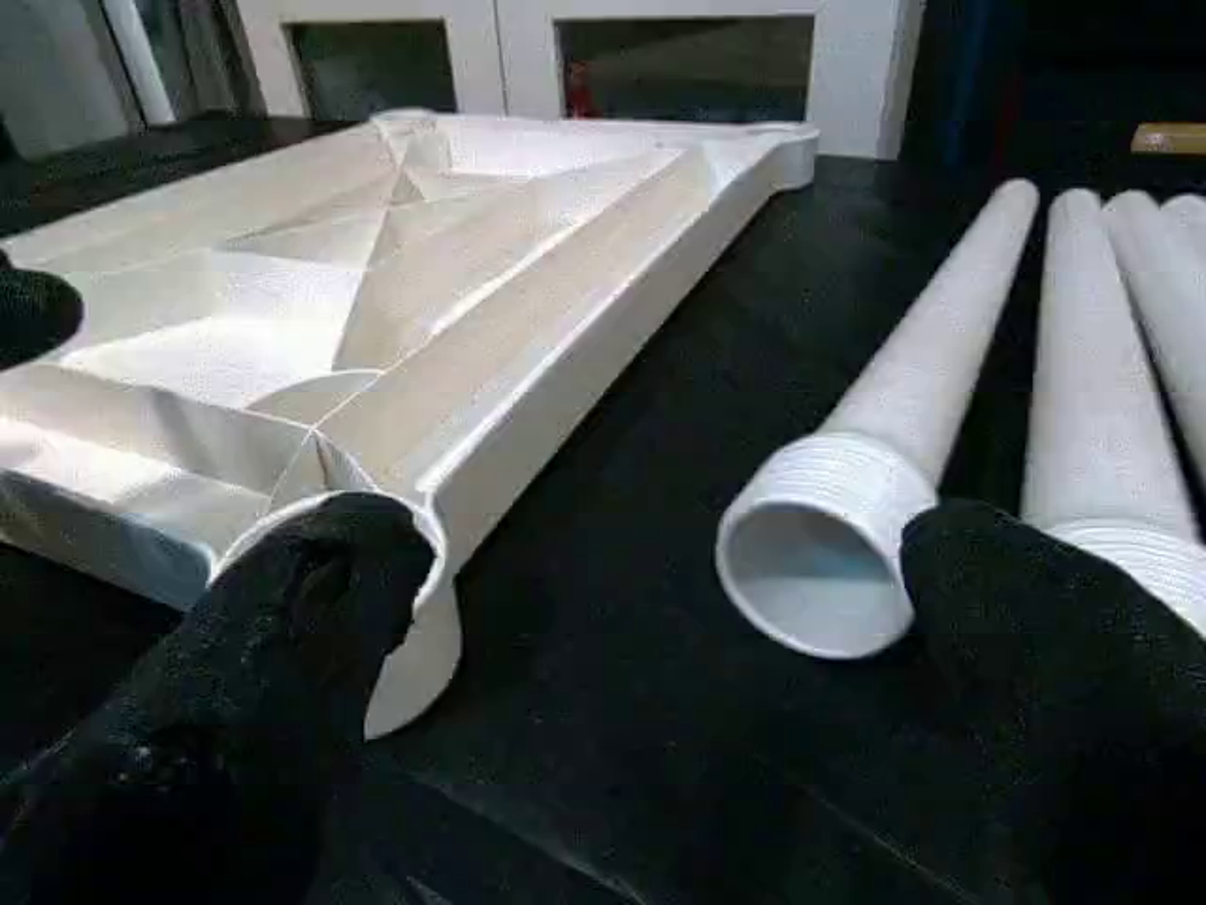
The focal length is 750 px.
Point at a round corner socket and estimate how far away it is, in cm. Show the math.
Position in the image: (811, 532)
Opposite edges: (800, 651), (843, 435)
Size in the image = sqrt((843 - 800)^2 + (651 - 435)^2) = 220 px
True size ≈ 5.8 cm
Depth = focal length * true size / size in the image = 750 * 5.8 / 220 = 19.8 cm
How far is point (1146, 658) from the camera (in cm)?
6.1
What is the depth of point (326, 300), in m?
0.368
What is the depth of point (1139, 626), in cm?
6.4
